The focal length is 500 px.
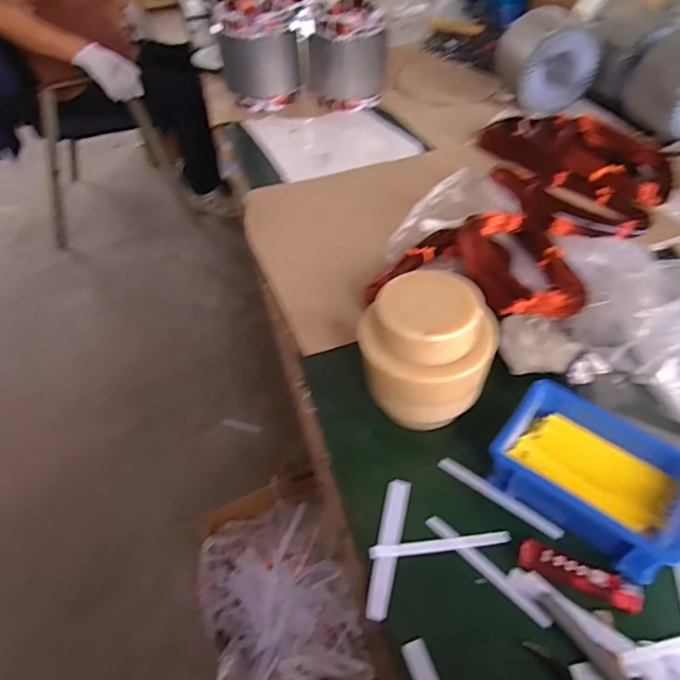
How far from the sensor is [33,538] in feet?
4.177

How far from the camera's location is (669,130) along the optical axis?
837 millimetres

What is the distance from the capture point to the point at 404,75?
1.082 metres

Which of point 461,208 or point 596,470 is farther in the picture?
point 461,208

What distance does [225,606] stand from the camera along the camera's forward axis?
89.7 cm

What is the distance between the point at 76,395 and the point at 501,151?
4.394 ft

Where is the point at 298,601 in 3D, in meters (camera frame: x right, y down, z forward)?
(-0.074, 0.469, 0.920)

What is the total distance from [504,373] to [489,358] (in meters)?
0.093

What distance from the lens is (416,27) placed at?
4.007ft

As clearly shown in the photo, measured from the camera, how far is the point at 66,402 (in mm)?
1505

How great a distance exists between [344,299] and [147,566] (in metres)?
0.964

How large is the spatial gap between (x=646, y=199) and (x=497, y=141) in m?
0.252

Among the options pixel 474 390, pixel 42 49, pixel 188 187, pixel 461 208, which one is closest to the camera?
pixel 474 390

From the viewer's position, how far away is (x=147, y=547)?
124.7 cm

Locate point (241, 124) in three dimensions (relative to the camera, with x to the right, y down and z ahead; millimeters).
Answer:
(-190, -418, 970)

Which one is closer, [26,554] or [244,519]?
[244,519]

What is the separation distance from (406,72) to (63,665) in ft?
4.874

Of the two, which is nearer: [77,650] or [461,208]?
[461,208]

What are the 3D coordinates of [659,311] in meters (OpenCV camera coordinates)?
(0.265, -0.024, 0.407)

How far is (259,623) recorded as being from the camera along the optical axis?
2.934 ft

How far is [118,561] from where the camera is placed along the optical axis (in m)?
1.234

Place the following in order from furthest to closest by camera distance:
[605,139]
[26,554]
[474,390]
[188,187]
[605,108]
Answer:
[188,187]
[26,554]
[605,108]
[605,139]
[474,390]

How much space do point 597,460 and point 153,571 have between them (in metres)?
1.123
